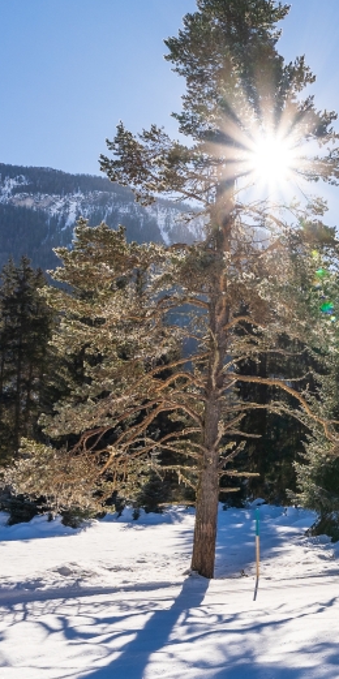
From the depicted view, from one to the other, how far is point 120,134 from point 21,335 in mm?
23737

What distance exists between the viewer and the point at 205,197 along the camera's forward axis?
12923 mm

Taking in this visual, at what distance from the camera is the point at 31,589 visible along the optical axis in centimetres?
1109

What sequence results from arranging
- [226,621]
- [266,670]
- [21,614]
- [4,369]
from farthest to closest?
[4,369] > [21,614] > [226,621] > [266,670]

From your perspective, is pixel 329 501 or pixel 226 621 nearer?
pixel 226 621

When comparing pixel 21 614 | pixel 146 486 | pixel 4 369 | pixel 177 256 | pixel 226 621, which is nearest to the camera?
pixel 226 621

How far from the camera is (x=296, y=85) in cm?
1240

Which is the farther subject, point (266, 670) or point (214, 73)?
point (214, 73)

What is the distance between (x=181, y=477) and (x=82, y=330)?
4.10m

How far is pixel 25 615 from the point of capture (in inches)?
341

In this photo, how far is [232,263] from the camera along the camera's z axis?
39.6ft

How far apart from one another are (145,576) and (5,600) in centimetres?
393

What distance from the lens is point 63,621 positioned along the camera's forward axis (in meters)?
8.19

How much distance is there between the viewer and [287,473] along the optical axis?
29.6 meters

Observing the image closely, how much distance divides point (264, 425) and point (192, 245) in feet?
68.0

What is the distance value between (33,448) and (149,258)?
4.43m

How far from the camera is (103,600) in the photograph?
10.2 metres

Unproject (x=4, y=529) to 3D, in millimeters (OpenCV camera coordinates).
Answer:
(-5672, 6540, 19119)

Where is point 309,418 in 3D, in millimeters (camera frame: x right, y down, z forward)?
(3200, 1844, 13294)

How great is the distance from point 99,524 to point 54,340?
12628mm

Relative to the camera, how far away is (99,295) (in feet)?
38.6

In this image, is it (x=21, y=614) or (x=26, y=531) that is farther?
(x=26, y=531)

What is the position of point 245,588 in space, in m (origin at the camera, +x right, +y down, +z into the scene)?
(1.53, 4.96, 11.11)
